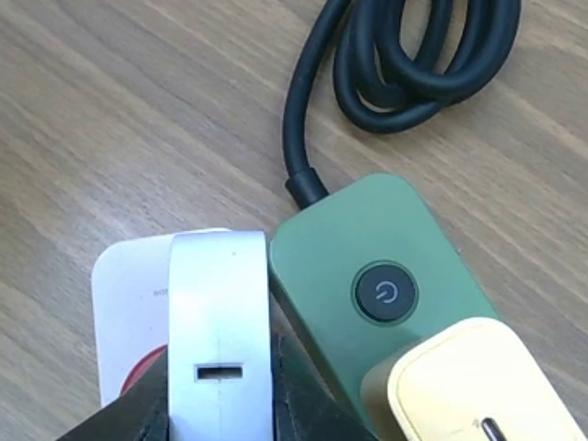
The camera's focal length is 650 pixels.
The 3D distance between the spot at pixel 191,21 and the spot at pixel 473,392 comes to 16.1 centimetres.
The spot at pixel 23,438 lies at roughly 18.4 centimetres from the camera.
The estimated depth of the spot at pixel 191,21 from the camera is 22.4 centimetres.
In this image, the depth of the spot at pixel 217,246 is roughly 10.9 centimetres.
